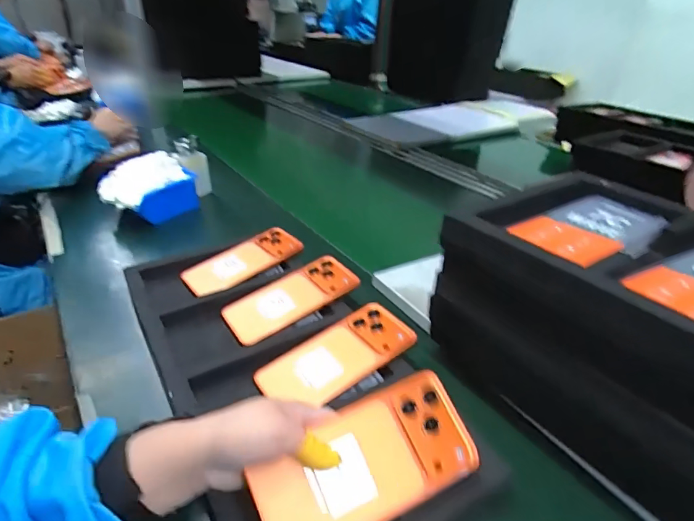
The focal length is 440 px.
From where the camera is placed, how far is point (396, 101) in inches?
71.70

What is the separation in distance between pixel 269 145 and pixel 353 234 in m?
0.43

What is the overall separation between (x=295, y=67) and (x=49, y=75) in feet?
3.60

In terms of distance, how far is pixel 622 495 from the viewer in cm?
34.2

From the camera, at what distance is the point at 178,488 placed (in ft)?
0.93

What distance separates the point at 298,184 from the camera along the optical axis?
163.5 cm

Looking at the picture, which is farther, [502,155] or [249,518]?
[502,155]

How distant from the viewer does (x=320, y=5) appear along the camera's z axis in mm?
2551

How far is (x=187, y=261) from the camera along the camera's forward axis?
631 mm

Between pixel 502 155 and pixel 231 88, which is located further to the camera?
pixel 231 88

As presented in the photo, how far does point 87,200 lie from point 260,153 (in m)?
0.90

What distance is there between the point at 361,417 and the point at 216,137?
159.9cm

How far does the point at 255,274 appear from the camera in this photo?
58.9 cm

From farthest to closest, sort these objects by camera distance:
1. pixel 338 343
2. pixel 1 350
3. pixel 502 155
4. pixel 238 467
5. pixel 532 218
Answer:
pixel 502 155 > pixel 1 350 > pixel 338 343 > pixel 532 218 > pixel 238 467

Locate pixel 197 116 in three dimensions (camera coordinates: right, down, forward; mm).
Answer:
(-576, -547, 1697)

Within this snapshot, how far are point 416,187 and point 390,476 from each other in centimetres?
104.3

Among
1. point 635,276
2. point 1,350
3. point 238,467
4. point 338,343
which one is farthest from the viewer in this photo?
point 1,350

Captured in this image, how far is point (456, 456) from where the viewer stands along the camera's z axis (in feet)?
1.06

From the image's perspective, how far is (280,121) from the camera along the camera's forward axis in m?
1.52

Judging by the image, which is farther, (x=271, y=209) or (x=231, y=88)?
(x=231, y=88)

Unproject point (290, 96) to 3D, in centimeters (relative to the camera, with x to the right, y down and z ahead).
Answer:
(-21.8, -61.4, 168.6)

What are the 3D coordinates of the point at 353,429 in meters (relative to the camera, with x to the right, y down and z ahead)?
(0.004, 0.124, 0.319)

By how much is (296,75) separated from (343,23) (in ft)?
1.54
